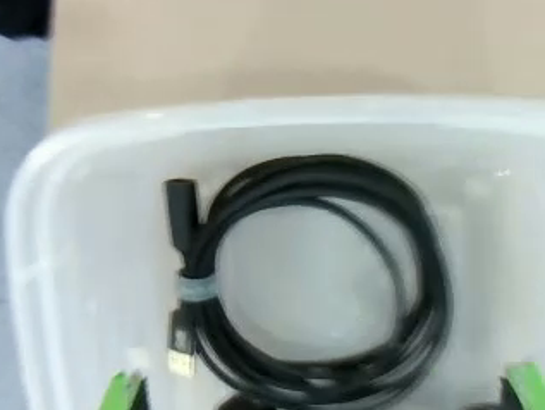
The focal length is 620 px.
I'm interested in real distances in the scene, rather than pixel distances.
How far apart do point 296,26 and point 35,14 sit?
2.019 ft

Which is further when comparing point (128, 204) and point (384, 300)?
point (384, 300)

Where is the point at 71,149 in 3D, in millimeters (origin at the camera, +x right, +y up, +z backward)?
(-64, 18, -192)

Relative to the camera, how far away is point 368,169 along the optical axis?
0.852 feet

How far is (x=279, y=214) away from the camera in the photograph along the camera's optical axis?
0.966 feet

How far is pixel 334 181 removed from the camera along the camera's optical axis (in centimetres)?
25.9

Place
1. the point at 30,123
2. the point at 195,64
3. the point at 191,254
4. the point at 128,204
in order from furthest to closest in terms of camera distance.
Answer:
the point at 30,123
the point at 195,64
the point at 191,254
the point at 128,204

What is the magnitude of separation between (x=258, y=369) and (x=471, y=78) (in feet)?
0.55

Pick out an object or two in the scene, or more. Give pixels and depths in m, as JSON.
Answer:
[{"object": "bin", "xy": [313, 288], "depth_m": 0.300}]

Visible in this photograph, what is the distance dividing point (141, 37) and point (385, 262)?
16.2 cm

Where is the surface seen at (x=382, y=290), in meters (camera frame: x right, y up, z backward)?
(0.052, -0.041, -0.294)

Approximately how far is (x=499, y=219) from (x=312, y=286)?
0.313ft

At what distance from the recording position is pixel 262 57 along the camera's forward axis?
29.2 centimetres

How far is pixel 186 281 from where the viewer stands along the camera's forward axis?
0.918ft

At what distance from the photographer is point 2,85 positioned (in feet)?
4.22

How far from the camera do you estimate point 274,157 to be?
0.925ft

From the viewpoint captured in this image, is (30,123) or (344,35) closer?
(344,35)

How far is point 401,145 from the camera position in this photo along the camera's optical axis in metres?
0.27
